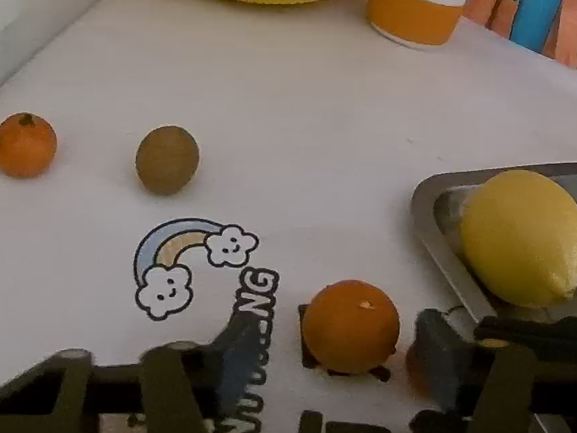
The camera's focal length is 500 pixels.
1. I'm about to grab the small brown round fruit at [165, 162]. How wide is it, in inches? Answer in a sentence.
The small brown round fruit at [165, 162] measures 1.1 in across.
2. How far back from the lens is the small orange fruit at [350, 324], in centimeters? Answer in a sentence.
Relative to the camera, the small orange fruit at [350, 324] sits at a depth of 15.7 cm.
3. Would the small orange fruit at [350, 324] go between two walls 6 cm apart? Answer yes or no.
Yes.
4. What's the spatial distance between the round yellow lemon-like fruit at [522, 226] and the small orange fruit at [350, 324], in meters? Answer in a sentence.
A straight line from the round yellow lemon-like fruit at [522, 226] to the small orange fruit at [350, 324] would be 0.081 m long.
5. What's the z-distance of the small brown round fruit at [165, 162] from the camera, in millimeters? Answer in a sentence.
Looking through the camera, the small brown round fruit at [165, 162] is about 194 mm away.
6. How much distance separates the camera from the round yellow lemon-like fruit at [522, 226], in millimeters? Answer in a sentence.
From where the picture was taken, the round yellow lemon-like fruit at [522, 226] is about 188 mm away.
